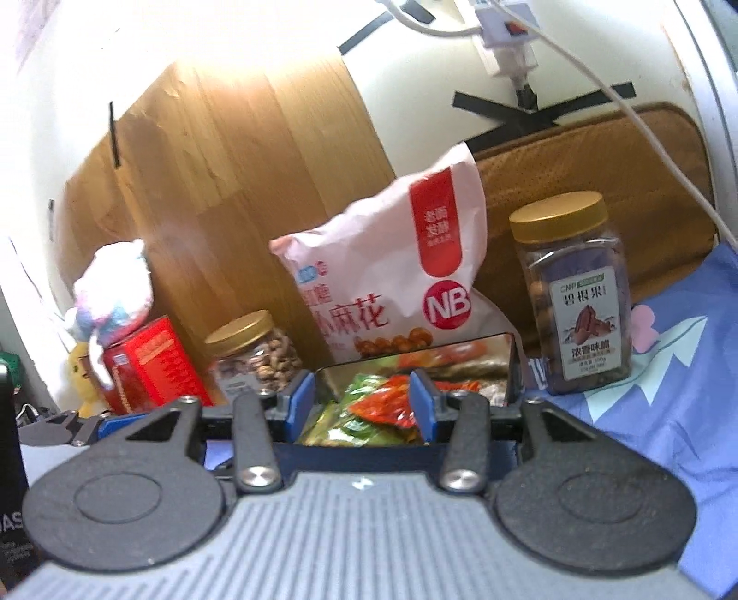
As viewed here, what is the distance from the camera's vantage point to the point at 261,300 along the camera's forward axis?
0.452 m

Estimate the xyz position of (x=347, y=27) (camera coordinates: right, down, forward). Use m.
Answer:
(-0.012, -0.301, 0.299)

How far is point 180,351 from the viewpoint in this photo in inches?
18.87

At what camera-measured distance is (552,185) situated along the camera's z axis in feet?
0.943

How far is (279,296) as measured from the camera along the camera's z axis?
44.2 centimetres

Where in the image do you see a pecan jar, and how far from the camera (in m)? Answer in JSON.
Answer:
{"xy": [581, 299], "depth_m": 0.234}

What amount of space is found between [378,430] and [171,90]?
48.5 centimetres

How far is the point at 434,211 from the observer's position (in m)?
0.294

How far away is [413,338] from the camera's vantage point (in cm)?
30.9

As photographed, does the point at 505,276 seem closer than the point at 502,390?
No

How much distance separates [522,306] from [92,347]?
0.552 metres

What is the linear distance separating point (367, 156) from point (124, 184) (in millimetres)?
407

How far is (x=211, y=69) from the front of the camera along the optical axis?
337 millimetres

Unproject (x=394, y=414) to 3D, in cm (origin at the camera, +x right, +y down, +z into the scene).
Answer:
(2.8, 9.3, 25.8)

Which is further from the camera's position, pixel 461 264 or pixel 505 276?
pixel 505 276

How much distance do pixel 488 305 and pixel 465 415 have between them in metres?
0.229

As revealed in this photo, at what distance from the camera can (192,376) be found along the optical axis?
486 millimetres

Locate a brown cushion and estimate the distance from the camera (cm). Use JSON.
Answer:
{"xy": [600, 156], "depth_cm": 26.2}

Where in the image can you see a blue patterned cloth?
(669,369)

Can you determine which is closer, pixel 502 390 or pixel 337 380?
pixel 502 390
